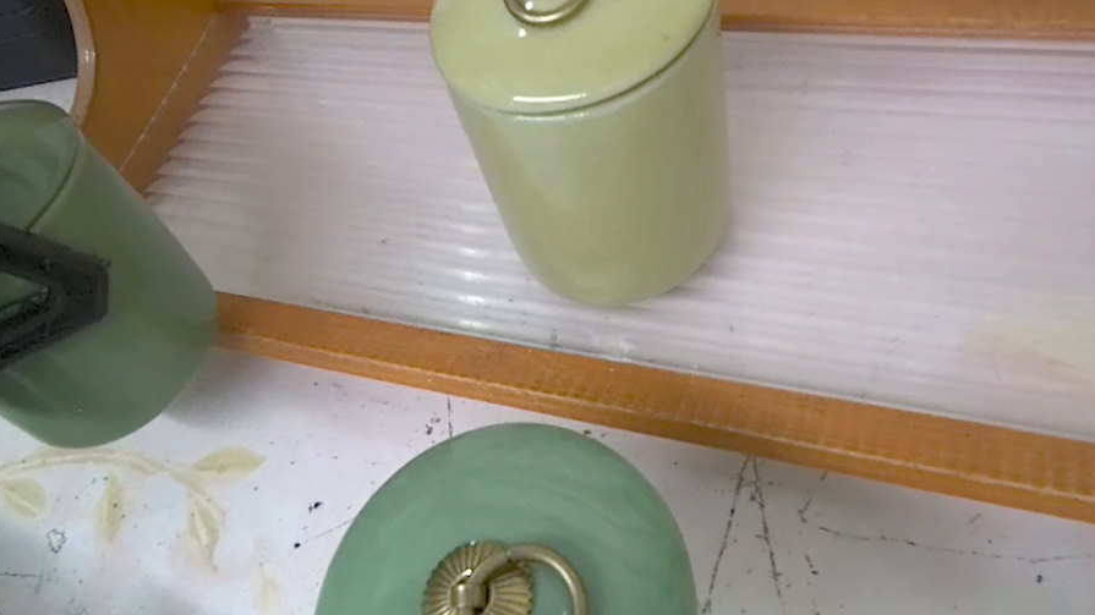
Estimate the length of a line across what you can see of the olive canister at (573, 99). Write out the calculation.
Physical span ~ 7.2 cm
Opposite edges: (456, 107), (723, 90)
Span in pixels = sqrt((723 - 456)**2 + (107 - 90)**2) = 268 px
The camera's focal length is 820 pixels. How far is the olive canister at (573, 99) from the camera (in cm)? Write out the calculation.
Depth = focal length * physical span / span in pixels = 820 * 7.2 / 268 = 22.0 cm
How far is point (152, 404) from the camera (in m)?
0.266
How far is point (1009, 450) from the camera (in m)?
0.218
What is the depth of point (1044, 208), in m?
0.270
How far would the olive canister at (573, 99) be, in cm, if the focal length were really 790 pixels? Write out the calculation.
Depth = focal length * physical span / span in pixels = 790 * 7.2 / 268 = 21.2 cm
